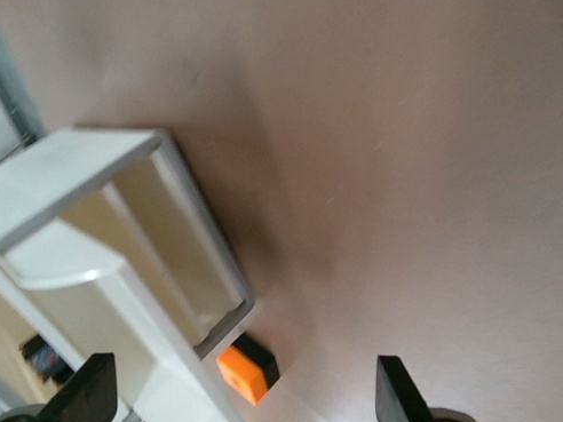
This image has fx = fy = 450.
[INFO] nearest to cam (the spot at pixel (x=193, y=93)|the spot at pixel (x=460, y=228)): the spot at pixel (x=460, y=228)
[INFO] Euclidean distance the spot at pixel (x=195, y=251) to the spot at pixel (x=388, y=348): 0.28 metres
[INFO] closer one (the spot at pixel (x=434, y=291), the spot at pixel (x=176, y=300)): the spot at pixel (x=434, y=291)
[INFO] camera distance difference the spot at pixel (x=388, y=348) vs the spot at pixel (x=423, y=56): 0.21 metres
